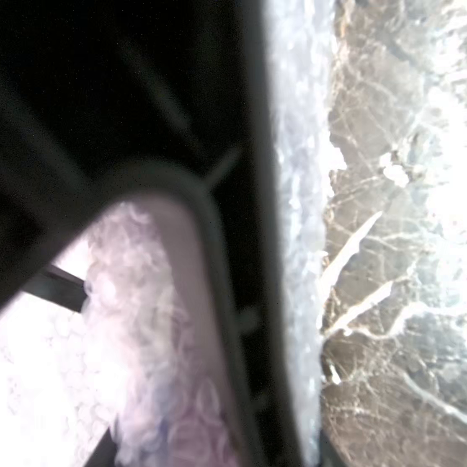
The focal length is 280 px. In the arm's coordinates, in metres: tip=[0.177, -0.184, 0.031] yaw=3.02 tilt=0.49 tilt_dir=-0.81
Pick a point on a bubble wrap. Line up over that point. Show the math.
Bubble wrap: pixel (169, 430)
Going straight down, the gripper lands at: (235, 370)
Error right in the image ≈ 0.005 m (as if seen from straight overhead; perspective puts the point's pixel left of the landing spot)
Error up in the image ≈ 0.022 m (as if seen from straight overhead; perspective puts the point's pixel below the landing spot)
Image right, in the arm's axes = (cos(yaw), sin(yaw)) = (cos(3.02), sin(3.02)) = (-0.993, 0.121)
Image up, in the arm's axes = (-sin(yaw), cos(yaw)) = (-0.121, -0.993)
Move = error right × image right + error up × image up = 0.005 × (-0.993, 0.121) + 0.022 × (-0.121, -0.993) = (-0.008, -0.021) m
New position = tip + move = (0.177, -0.184) + (-0.008, -0.021) = (0.169, -0.205) m
Distance to move = √((-0.008)² + (-0.021)²) = 0.022 m
Lined up before moving (within 0.02 m)? 0.022 ≥ 0.02, so no
